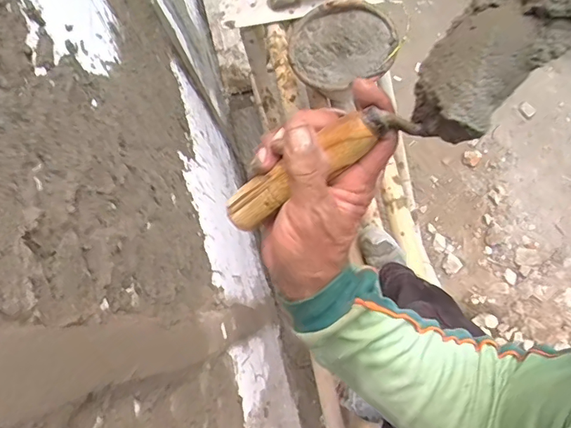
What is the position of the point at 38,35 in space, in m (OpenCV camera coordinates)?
(-0.349, -0.254, 0.674)

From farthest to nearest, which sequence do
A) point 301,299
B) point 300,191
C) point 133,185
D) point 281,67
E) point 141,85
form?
point 281,67 → point 141,85 → point 133,185 → point 301,299 → point 300,191

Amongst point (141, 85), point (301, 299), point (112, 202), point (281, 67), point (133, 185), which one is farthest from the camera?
point (281, 67)

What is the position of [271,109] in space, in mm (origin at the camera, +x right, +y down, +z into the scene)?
(-56, -446, 1988)

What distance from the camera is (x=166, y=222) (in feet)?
3.622

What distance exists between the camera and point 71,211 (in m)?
0.629

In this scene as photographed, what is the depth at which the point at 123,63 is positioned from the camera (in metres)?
1.085

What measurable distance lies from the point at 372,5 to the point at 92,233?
103.6 centimetres

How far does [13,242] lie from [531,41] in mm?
484

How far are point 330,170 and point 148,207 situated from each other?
29.51 inches

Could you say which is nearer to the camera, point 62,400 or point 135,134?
point 62,400

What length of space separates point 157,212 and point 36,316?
562mm

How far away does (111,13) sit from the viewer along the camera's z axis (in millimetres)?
1082

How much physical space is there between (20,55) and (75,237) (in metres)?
0.239

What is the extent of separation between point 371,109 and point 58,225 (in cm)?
43.7

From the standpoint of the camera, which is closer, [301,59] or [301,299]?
[301,299]

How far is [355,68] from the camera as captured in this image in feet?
4.237

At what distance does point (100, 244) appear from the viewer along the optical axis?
68.4 centimetres

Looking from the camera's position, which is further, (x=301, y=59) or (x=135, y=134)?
(x=301, y=59)

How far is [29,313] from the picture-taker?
18.94 inches

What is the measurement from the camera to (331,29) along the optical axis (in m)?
1.334

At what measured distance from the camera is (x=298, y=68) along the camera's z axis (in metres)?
1.331

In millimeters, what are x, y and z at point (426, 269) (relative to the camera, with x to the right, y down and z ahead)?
(495, 191, 1640)
